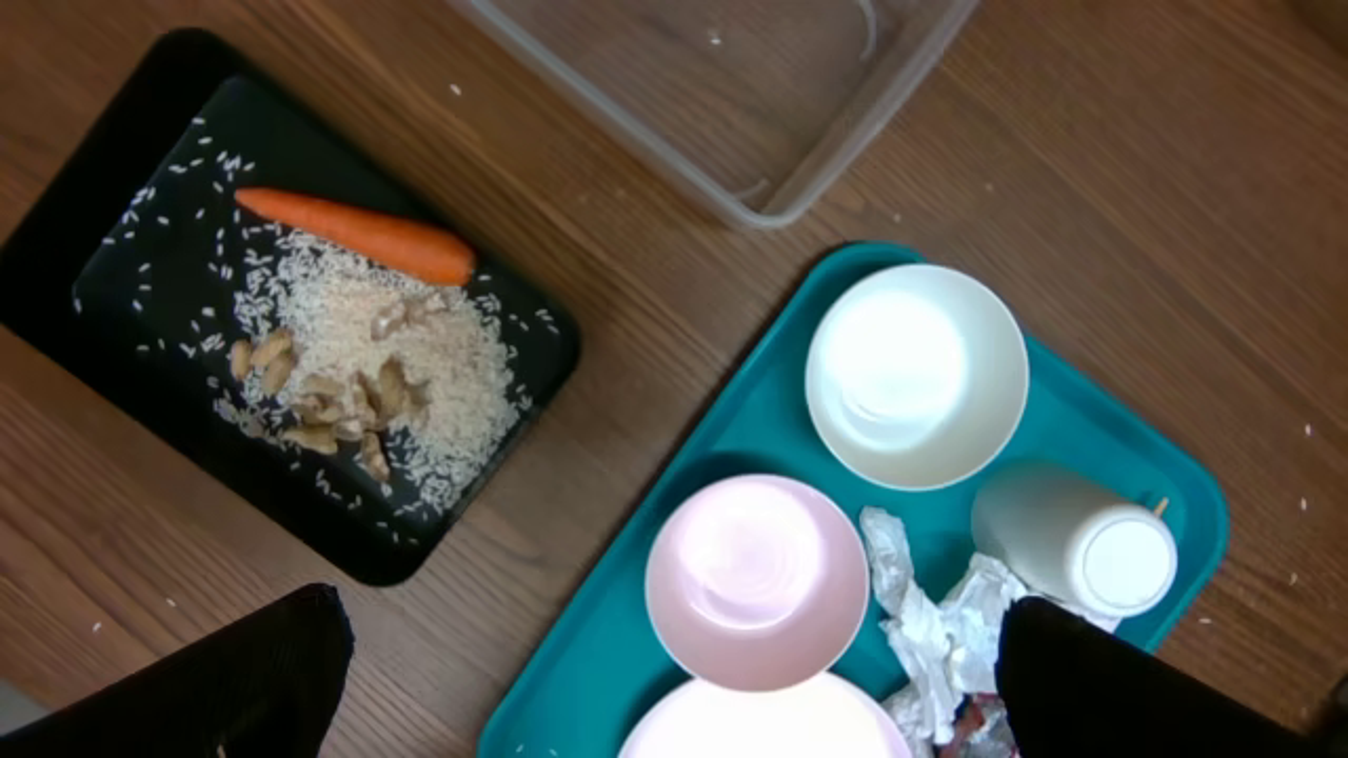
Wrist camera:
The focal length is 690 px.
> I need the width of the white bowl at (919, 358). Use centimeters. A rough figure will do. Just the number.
12
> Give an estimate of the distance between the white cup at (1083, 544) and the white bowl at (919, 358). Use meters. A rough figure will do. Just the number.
0.13
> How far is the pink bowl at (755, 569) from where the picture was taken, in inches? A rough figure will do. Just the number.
16
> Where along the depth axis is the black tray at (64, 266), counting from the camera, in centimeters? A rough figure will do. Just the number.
37
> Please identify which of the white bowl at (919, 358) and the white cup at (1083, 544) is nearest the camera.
white cup
